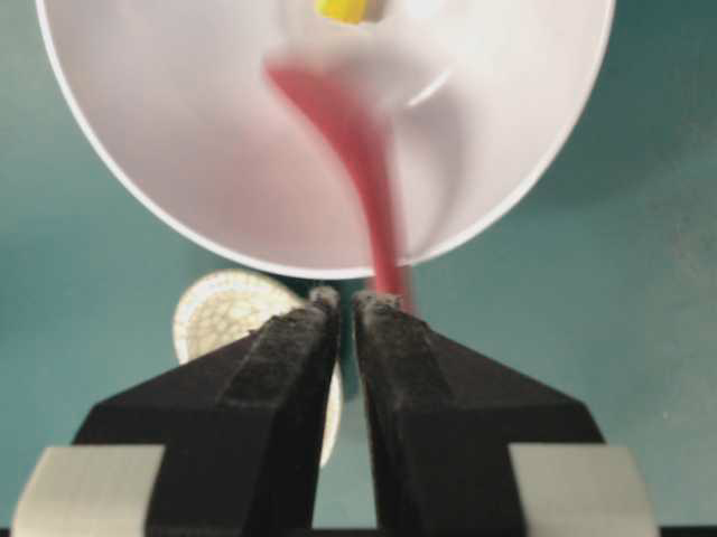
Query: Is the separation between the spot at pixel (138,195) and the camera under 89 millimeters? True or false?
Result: false
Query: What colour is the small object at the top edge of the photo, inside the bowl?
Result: Yellow
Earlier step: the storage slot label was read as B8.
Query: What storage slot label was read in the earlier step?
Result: B8
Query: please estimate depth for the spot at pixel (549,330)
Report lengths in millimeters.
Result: 276 millimeters
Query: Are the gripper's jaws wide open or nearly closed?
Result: Nearly closed
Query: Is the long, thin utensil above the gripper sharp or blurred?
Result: It looks blurred, with soft, smeared edges.
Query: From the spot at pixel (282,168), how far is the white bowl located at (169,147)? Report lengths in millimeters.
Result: 36 millimeters
